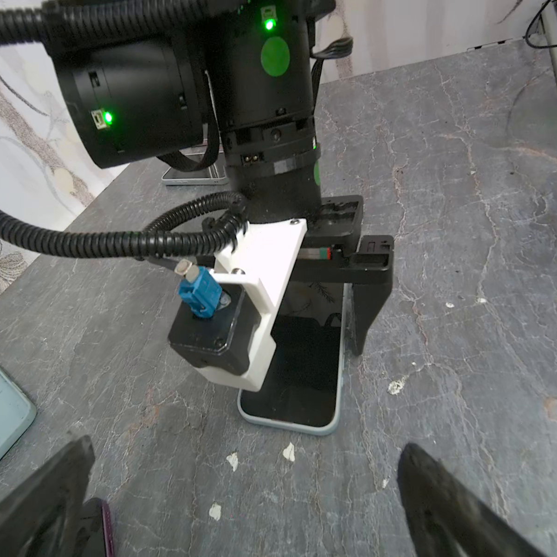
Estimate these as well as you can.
Should an alarm that triggers when the bare dark phone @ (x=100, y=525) is left of the gripper in the camera view stay silent? Format: JSON

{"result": "no"}

In which direction, right or left, would the bare dark phone travel across the frame if it were taken away from the middle? Format: JSON

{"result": "left"}

